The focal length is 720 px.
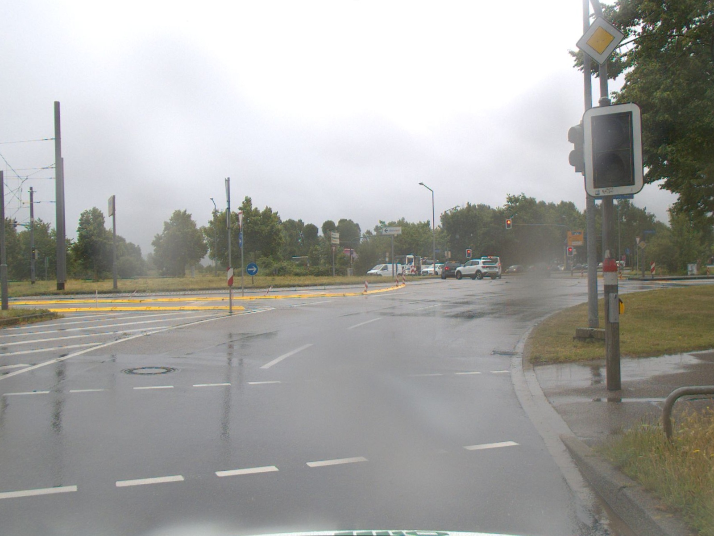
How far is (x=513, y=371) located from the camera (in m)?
10.2

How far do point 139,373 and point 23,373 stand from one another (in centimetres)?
164

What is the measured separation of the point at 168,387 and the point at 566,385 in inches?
191

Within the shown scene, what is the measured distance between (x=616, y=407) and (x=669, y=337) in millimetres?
6356

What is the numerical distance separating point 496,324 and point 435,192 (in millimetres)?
28972

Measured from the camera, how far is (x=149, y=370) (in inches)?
397

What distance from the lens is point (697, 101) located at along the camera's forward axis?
16106 millimetres

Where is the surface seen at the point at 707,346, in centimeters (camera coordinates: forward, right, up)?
(1208, 586, -125)

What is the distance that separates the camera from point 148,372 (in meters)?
9.91

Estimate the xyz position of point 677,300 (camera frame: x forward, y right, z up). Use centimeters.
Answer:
(2350, 1041, -100)

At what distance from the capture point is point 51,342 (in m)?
13.3

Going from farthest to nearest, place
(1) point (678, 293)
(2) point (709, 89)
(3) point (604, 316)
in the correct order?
(1) point (678, 293), (3) point (604, 316), (2) point (709, 89)

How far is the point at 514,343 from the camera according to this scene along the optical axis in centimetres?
1369

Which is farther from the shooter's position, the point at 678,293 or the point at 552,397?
the point at 678,293

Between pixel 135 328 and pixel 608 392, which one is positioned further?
pixel 135 328

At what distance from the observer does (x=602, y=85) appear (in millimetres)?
8535

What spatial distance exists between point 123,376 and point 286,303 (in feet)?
49.0

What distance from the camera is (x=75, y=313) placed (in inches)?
818

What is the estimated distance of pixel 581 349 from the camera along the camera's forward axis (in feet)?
38.4

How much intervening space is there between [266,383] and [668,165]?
557 inches

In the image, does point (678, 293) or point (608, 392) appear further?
point (678, 293)

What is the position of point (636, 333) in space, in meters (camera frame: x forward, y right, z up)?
(13.59, 5.25, -1.18)

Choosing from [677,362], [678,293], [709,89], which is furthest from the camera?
[678,293]
